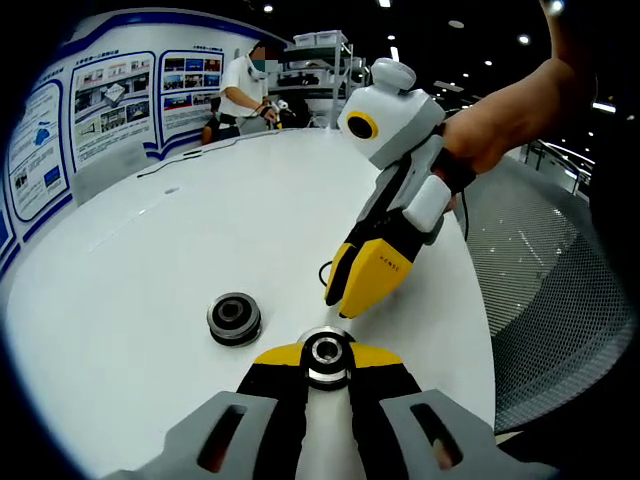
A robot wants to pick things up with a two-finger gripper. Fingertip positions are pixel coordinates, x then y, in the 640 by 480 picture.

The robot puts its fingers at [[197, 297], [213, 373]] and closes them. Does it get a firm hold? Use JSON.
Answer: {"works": false, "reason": "slips"}

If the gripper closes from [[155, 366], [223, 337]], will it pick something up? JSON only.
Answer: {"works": false, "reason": "finger_hits_object"}

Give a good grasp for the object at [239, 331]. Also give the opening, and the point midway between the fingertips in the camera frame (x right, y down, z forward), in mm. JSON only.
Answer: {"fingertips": [[199, 339], [271, 307]], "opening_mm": 66, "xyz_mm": [-69, 61, 147]}

